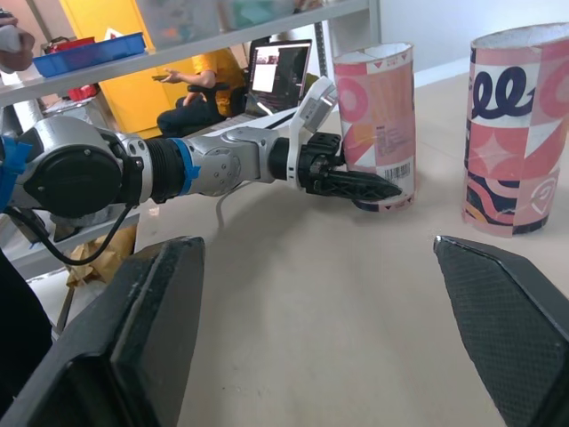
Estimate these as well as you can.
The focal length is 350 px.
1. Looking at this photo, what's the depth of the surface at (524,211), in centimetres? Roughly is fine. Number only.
27
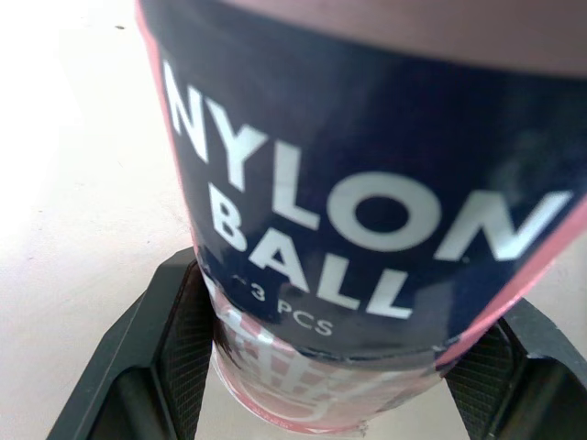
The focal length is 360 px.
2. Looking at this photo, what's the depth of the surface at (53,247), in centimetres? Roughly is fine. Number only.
12
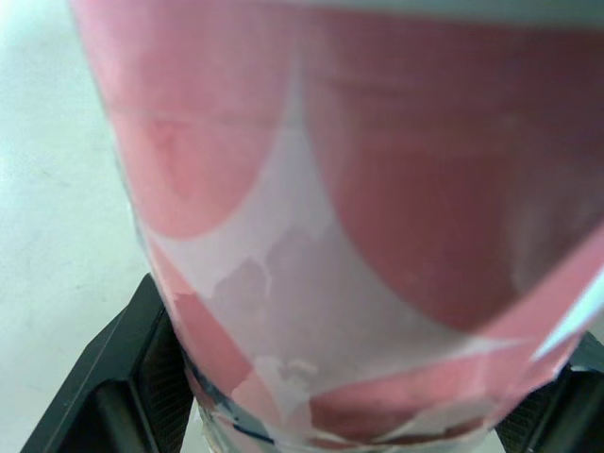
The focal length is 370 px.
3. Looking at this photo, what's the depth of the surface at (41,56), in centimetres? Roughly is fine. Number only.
14
